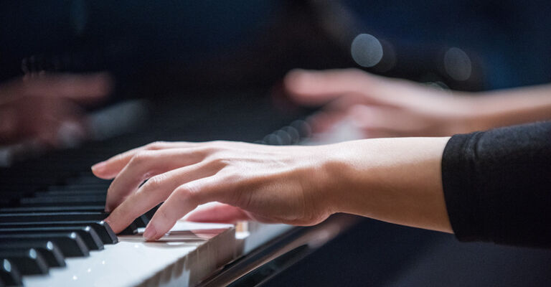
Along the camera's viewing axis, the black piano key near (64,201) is 681mm out.
